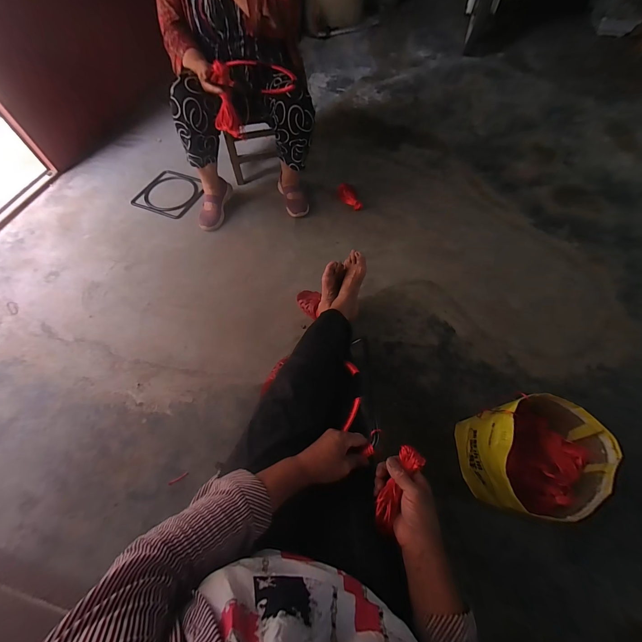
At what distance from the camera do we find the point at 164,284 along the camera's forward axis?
1.09 metres

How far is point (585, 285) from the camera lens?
1050 mm

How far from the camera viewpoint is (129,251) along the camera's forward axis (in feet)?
3.79

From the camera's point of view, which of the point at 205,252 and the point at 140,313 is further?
the point at 205,252

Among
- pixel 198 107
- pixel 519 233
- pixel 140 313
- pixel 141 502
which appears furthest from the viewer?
pixel 519 233

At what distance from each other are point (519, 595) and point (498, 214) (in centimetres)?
122.1

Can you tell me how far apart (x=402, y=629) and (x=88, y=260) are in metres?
1.41

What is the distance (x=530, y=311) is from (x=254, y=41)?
1285 mm

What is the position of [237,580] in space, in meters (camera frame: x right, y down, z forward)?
(-0.089, 0.275, 0.307)

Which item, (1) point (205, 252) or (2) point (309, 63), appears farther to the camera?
(2) point (309, 63)

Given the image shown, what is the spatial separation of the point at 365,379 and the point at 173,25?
117.8 cm

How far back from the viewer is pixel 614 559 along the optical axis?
2.148 feet

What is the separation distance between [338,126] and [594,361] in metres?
1.61

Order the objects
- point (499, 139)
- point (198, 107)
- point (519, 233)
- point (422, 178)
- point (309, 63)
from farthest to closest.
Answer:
point (309, 63)
point (499, 139)
point (422, 178)
point (519, 233)
point (198, 107)

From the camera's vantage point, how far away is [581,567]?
2.190 feet

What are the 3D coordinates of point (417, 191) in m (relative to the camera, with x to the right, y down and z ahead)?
(0.457, -0.615, 1.368)

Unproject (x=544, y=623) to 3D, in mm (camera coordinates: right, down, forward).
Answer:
(484, 656, 629)

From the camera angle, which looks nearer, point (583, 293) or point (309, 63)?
point (583, 293)

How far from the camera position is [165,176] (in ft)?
4.44

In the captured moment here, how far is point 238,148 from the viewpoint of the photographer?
1.38 metres

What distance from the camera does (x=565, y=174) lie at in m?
1.34

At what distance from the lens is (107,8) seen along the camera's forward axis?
4.031 ft

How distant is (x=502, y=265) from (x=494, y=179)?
0.55m
